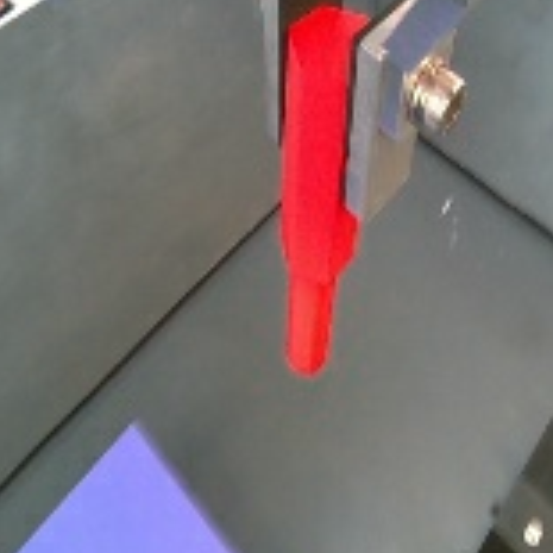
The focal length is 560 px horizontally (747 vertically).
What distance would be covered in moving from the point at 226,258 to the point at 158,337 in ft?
0.267

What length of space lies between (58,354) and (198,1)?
249 millimetres

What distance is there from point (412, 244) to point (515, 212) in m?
0.105

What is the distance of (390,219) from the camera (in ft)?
1.707

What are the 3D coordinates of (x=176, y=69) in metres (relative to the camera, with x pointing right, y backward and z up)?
(-0.084, -0.474, 0.132)

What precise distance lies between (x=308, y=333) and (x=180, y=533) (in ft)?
0.646

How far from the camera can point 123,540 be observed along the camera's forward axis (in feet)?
1.114

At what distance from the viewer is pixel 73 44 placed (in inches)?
17.08

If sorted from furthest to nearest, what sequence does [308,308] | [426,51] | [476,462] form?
[476,462] → [308,308] → [426,51]

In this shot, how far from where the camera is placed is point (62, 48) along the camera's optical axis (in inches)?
16.92

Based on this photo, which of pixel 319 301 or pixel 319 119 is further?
pixel 319 301

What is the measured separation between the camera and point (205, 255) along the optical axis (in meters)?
0.491

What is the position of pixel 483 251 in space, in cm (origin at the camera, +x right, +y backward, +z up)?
(18.8, -49.8, 1.7)

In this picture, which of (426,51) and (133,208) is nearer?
(426,51)

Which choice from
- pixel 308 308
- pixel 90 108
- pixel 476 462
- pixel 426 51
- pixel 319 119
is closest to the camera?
pixel 426 51

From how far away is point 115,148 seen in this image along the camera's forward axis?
1.479 feet

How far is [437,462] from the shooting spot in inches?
16.07

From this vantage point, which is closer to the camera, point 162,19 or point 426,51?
point 426,51

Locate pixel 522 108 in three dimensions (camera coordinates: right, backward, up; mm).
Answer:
(229, -507, 117)

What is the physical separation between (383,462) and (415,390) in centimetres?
5.3

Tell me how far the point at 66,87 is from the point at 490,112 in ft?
1.239

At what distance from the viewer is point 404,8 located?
11.2 cm

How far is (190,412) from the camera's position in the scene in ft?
1.435
